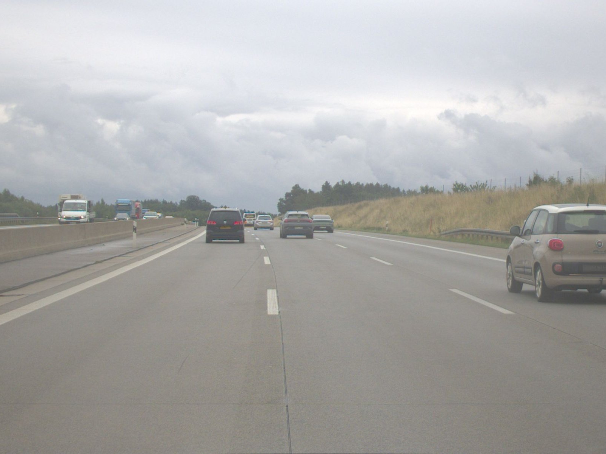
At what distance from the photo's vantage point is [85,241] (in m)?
48.8

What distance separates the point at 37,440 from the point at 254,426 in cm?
153

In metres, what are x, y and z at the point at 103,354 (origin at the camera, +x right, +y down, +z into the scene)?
(-2.11, 1.34, 13.77)

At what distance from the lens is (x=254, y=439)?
8.72 metres

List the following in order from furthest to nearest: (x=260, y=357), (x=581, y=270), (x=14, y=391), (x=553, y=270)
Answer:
(x=553, y=270) → (x=581, y=270) → (x=260, y=357) → (x=14, y=391)

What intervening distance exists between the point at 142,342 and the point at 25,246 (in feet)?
73.6

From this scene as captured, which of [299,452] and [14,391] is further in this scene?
[14,391]

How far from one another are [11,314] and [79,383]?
7548 mm

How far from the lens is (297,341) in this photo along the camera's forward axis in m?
15.3

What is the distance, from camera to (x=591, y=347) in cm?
1469

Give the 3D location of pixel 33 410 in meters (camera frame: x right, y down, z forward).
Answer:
(-2.07, 1.40, 9.97)

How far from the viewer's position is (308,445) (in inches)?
335

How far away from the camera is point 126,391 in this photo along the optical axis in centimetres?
1085

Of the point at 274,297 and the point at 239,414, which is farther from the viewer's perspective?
the point at 274,297

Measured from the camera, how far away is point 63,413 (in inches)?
385

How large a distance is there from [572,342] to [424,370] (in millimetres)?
3358

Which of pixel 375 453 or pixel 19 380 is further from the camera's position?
pixel 19 380

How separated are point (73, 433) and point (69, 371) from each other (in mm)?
3444

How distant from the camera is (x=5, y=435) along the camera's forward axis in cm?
878

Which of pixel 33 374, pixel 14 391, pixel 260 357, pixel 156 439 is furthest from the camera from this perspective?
pixel 260 357

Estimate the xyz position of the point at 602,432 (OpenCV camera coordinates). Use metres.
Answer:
(2.10, 1.43, 9.08)

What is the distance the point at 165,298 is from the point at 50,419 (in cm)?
1296

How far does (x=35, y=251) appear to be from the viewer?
38.0m
